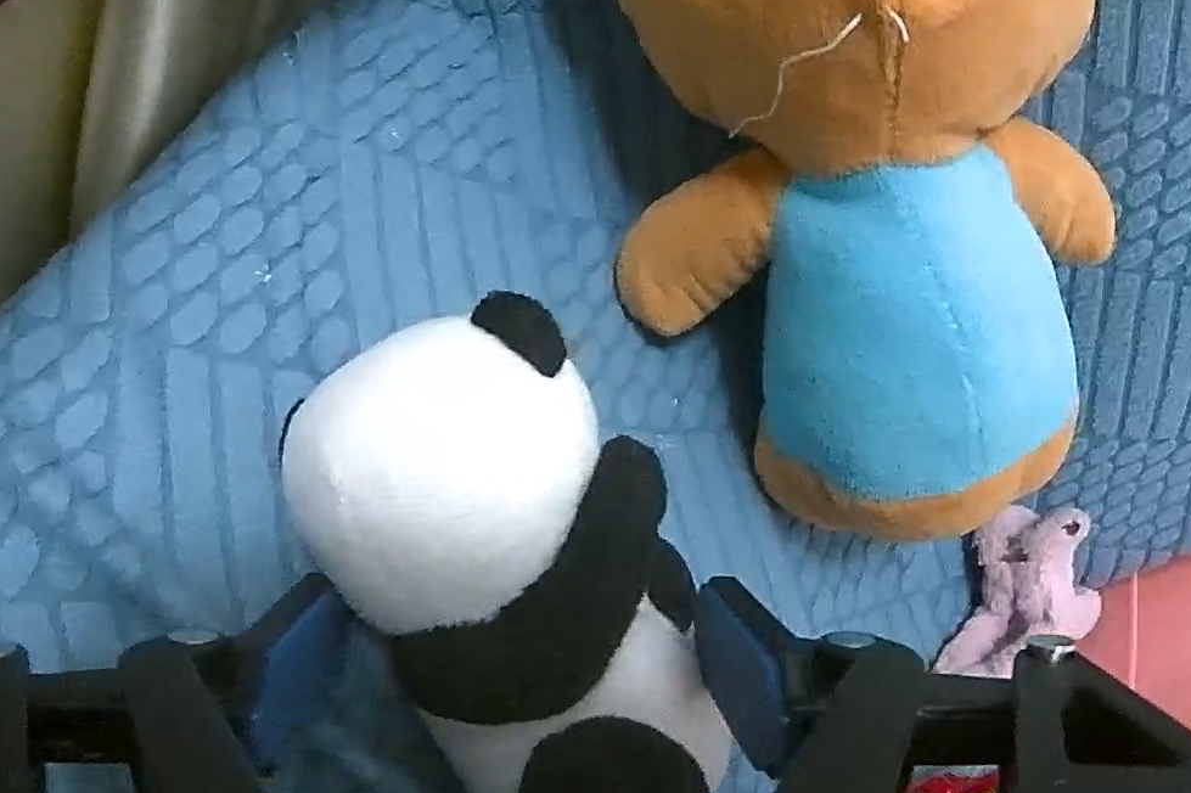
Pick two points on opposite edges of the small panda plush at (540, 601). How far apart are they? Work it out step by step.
Physical size ≈ 4.7 cm
Opposite edges: (401, 694), (664, 520)
Apparent size = sqrt((664 - 401)^2 + (694 - 520)^2) = 315 px
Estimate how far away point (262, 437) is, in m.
0.178
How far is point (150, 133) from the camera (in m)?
0.203
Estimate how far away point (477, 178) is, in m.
0.234
